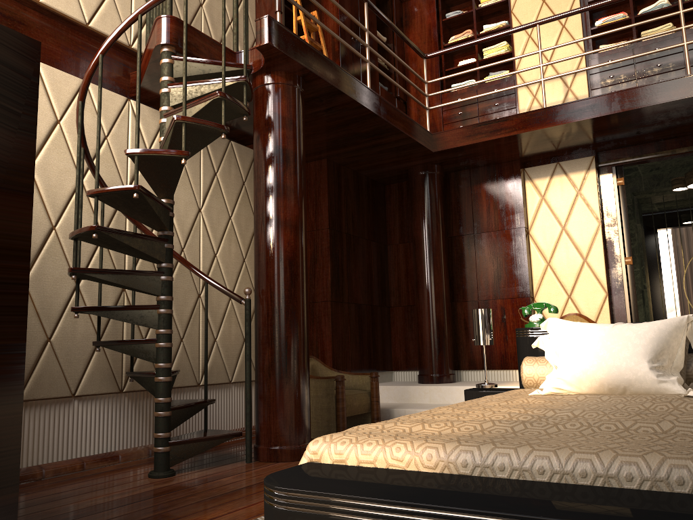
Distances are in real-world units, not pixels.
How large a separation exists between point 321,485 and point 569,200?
4.58 meters

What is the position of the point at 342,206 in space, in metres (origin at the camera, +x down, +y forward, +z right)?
(-0.47, 5.24, -0.04)

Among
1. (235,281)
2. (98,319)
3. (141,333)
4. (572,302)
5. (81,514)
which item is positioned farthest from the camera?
(572,302)

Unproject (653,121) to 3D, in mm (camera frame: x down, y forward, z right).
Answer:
(-1037, 4497, 2300)

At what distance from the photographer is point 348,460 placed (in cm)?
130

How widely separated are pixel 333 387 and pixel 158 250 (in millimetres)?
1470

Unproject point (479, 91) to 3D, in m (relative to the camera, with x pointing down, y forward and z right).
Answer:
(-1.62, 5.75, 1.27)

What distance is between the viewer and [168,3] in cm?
327

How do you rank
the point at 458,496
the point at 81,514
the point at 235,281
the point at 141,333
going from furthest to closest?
the point at 235,281 → the point at 141,333 → the point at 81,514 → the point at 458,496

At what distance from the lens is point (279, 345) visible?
328 cm

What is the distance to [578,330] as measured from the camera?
226 centimetres

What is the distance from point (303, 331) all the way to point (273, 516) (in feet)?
7.42

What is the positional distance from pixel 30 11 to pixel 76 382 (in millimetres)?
2036

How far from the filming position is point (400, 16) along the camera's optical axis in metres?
6.22

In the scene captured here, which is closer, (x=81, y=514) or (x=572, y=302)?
(x=81, y=514)

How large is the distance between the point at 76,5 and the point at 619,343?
131 inches

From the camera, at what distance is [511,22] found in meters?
5.72

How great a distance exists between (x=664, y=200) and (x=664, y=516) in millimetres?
6467

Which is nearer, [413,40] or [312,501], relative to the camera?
[312,501]

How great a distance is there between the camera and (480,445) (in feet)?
3.90

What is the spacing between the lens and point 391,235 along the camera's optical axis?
5.90m

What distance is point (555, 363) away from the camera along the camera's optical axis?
2.27 metres

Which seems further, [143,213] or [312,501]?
[143,213]
